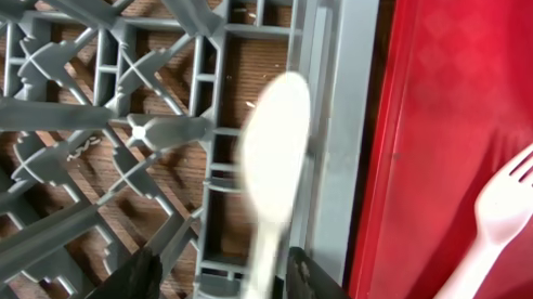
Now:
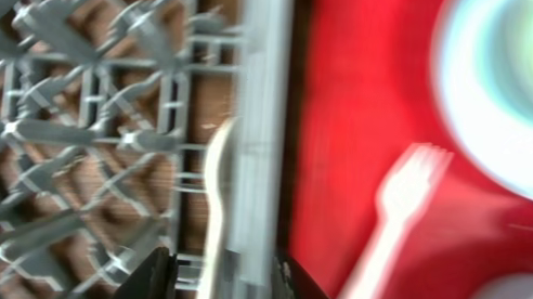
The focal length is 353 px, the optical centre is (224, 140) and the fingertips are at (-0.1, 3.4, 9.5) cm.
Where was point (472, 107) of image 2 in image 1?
out of view
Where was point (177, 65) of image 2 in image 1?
[210, 25]
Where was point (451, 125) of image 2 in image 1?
out of view
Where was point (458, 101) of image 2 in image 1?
out of view
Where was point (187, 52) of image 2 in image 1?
[224, 8]
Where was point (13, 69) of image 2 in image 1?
[13, 32]
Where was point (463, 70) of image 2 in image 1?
out of view
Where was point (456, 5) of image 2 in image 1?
out of view
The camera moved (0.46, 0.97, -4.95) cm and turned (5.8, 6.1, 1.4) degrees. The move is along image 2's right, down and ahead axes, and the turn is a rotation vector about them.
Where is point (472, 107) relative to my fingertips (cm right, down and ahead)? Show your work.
Same point in image 1: out of view, so can't triangulate
Estimated depth ≈ 23.6 cm
Right of the camera ≈ 16.8 cm
Down from the camera ≈ -2.2 cm
From the fingertips = (right, down, depth) - fingertips = (16.8, -2.2, 23.6) - (-0.1, 3.4, 9.5) = (16.9, -5.6, 14.1) cm
Between the fingers? no
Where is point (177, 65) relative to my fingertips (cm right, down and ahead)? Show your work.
Same point in image 1: (210, 25)
Lens distortion: small
With the camera's turn undone = (210, 25) rotated by (-5.8, -6.1, -1.4) degrees = (171, 63)
Parallax in x = 171 - 177 = -6 px, too small to triangulate
Estimated depth ≈ 22.8 cm
Right of the camera = (x - centre x) * depth / focal length = (177 - 224) * 22.8 / 353 = -3.0 cm
Down from the camera = (y - centre y) * depth / focal length = (65 - 140) * 22.8 / 353 = -4.8 cm
From the fingertips = (right, down, depth) - fingertips = (-3.0, -4.8, 22.8) - (-0.1, 3.4, 9.5) = (-2.9, -8.2, 13.3) cm
Between the fingers? no
